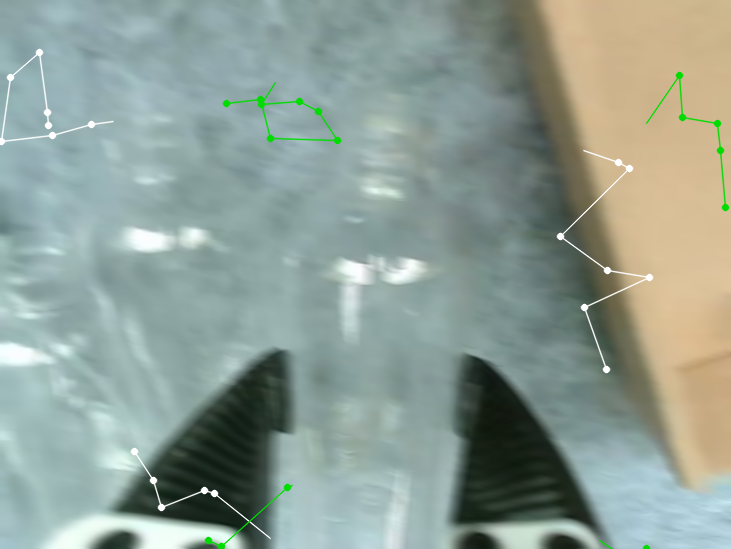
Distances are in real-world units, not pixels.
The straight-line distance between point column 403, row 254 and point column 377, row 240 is 0.008 m.
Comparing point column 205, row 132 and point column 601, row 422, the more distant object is point column 601, row 422.
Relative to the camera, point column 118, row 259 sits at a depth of 0.144 m.
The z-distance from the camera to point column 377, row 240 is 0.131 m.
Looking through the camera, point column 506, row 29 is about 0.110 m away.
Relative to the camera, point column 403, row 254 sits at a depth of 0.133 m.
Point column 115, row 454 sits 0.190 m from the camera.
